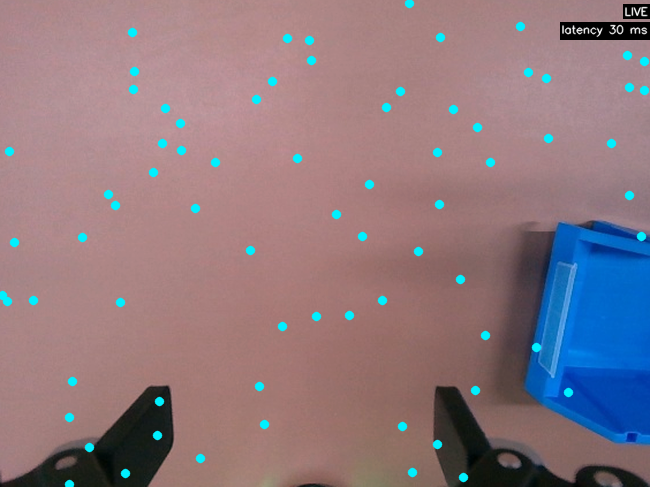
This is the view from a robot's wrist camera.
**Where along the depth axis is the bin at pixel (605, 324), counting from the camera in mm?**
I'd estimate 640 mm.

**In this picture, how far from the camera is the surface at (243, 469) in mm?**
Depth: 702 mm.

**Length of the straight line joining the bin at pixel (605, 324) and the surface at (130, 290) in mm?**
Best guess: 686 mm.

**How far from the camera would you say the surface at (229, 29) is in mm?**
Depth: 551 mm.

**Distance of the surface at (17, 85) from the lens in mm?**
Roughly 570 mm from the viewpoint.

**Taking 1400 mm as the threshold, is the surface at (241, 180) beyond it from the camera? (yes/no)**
No.

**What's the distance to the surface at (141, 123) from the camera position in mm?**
The camera is 579 mm from the surface at (141, 123).

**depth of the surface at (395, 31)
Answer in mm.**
Maybe 549 mm.

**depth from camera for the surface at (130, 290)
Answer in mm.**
Roughly 633 mm from the viewpoint.

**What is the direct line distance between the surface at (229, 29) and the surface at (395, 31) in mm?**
roughly 204 mm

